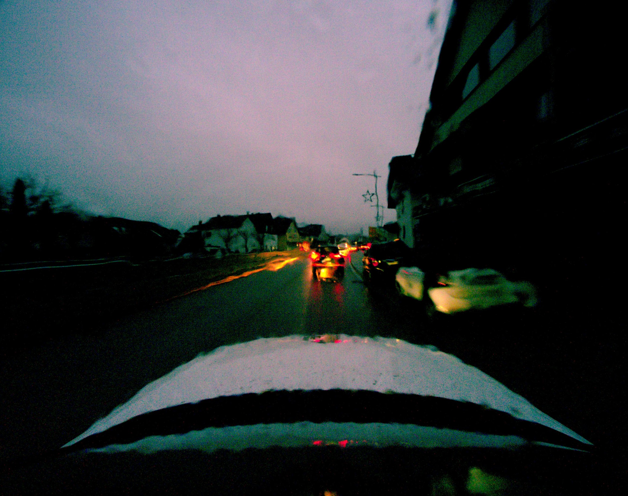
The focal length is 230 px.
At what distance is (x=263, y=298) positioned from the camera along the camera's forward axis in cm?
722

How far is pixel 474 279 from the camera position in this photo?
13.3ft

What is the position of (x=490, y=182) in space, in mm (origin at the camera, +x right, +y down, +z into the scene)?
(5348, -1947, 7283)

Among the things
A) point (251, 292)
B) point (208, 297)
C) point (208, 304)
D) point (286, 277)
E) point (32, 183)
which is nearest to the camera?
point (208, 304)

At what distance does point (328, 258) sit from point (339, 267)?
2.66 feet

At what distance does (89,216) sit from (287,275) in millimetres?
14344

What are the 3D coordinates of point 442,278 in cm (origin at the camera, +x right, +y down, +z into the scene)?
(222, 56, 419)

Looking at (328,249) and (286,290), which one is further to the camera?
(328,249)

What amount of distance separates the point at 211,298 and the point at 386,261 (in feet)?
20.6

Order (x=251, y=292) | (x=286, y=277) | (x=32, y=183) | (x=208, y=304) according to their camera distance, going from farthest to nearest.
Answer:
(x=32, y=183)
(x=286, y=277)
(x=251, y=292)
(x=208, y=304)

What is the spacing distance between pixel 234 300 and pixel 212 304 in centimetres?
64

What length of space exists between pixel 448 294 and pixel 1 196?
30.9 metres

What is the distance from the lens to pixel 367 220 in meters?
35.6

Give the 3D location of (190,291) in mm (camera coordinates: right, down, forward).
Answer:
(-4566, 1584, 8396)

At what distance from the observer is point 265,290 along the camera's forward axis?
8.54 metres

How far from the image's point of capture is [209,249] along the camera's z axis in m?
50.6

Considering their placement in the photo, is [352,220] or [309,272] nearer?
[309,272]

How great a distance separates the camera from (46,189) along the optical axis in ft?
74.0

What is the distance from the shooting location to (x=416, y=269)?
4.97 metres

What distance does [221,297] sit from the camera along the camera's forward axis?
24.1ft

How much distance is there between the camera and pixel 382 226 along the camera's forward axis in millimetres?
35077

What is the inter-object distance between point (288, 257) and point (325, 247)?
15378 mm

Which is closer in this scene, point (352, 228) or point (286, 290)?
point (286, 290)
